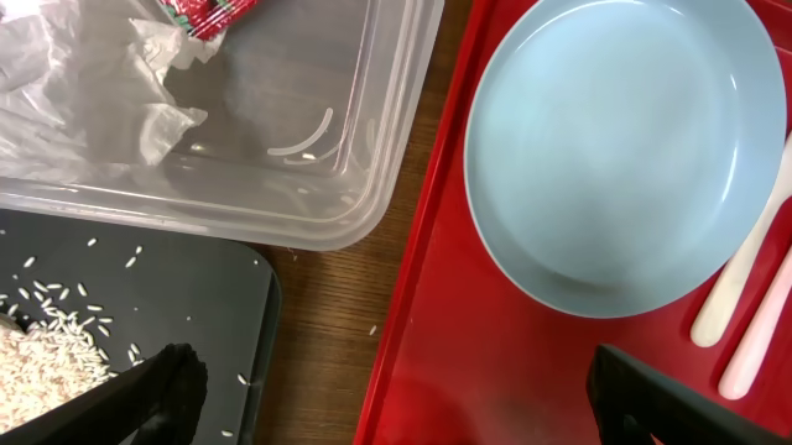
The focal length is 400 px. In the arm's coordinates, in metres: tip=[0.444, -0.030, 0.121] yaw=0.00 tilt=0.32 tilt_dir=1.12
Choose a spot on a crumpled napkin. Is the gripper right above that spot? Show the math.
Crumpled napkin: pixel (74, 85)
Spot straight below the gripper: (361, 246)
Gap right in the picture ≈ -0.127 m
Gap up in the picture ≈ 0.079 m
Picture right, in the arm's axes = (cos(yaw), sin(yaw)) = (cos(0.00), sin(0.00)) = (1.000, 0.000)
Picture up, in the arm's axes = (-sin(yaw), cos(yaw)) = (0.000, 1.000)
Move = gap right × picture right + gap up × picture up = -0.127 × (1.000, 0.000) + 0.079 × (0.000, 1.000) = (-0.127, 0.079) m
Target = tip + move = (0.444, -0.030) + (-0.127, 0.079) = (0.317, 0.049) m
Length of the move = √((-0.127)² + 0.079²) = 0.150 m
Lined up (within 0.02 m)? 0.150 ≥ 0.02, so no
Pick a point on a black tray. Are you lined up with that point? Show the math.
Black tray: pixel (186, 284)
Spot straight below the gripper: (361, 246)
Gap right in the picture ≈ -0.092 m
Gap up in the picture ≈ -0.018 m
Picture right, in the arm's axes = (cos(yaw), sin(yaw)) = (cos(0.00), sin(0.00)) = (1.000, 0.000)
Picture up, in the arm's axes = (-sin(yaw), cos(yaw)) = (0.000, 1.000)
Move = gap right × picture right + gap up × picture up = -0.092 × (1.000, 0.000) + (-0.018) × (0.000, 1.000) = (-0.092, -0.018) m
Target = tip + move = (0.444, -0.030) + (-0.092, -0.018) = (0.352, -0.048) m
Length of the move = √((-0.092)² + (-0.018)²) = 0.094 m
Lined up (within 0.02 m)? 0.094 ≥ 0.02, so no
